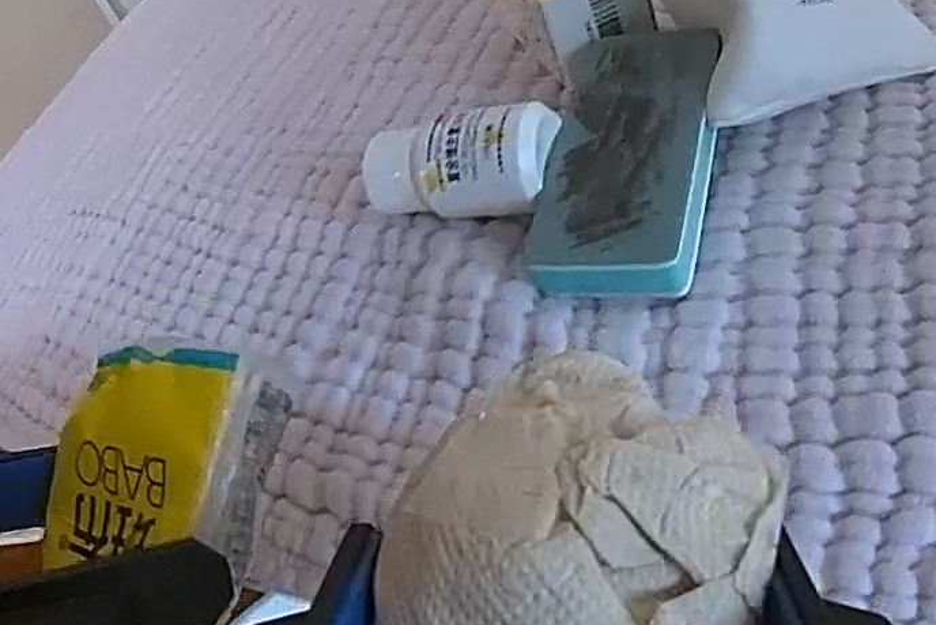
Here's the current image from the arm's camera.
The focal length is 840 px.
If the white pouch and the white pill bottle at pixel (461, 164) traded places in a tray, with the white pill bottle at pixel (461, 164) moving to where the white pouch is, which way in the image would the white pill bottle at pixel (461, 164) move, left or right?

right

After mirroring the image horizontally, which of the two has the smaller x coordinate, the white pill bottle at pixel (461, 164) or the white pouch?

the white pouch

